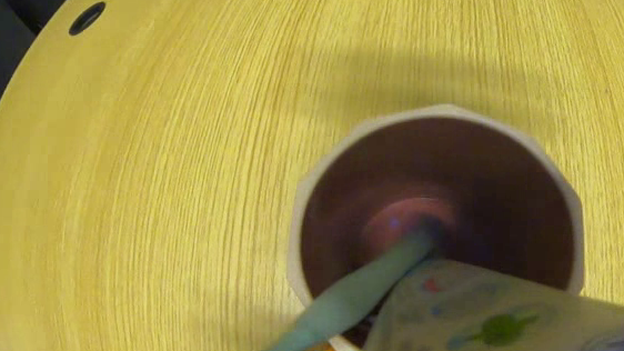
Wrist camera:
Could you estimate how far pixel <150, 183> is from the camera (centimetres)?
39.8
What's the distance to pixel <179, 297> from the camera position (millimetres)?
344
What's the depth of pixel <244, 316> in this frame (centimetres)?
32.1
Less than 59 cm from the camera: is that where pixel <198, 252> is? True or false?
True
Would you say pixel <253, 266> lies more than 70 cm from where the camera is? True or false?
False
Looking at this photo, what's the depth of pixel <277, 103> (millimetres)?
388
